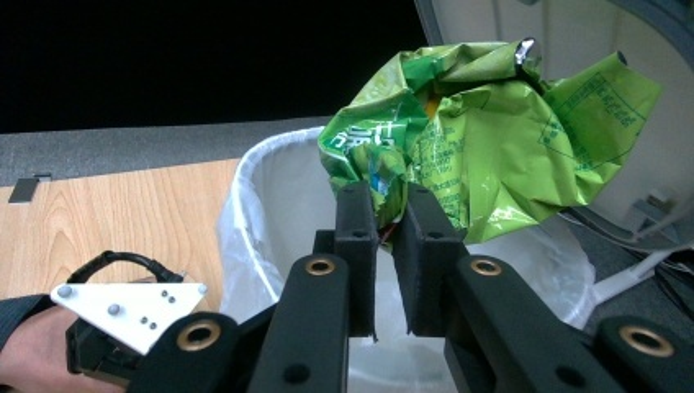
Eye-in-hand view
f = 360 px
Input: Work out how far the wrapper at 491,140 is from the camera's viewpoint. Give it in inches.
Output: 5.0 in.
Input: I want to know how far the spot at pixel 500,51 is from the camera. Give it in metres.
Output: 0.121 m.
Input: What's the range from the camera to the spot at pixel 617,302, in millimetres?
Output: 1407 mm.
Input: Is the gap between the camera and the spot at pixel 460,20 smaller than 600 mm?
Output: Yes.
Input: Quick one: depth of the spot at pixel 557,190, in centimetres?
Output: 11.6 cm.
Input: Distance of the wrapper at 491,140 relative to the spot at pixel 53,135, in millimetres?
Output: 1569 mm.
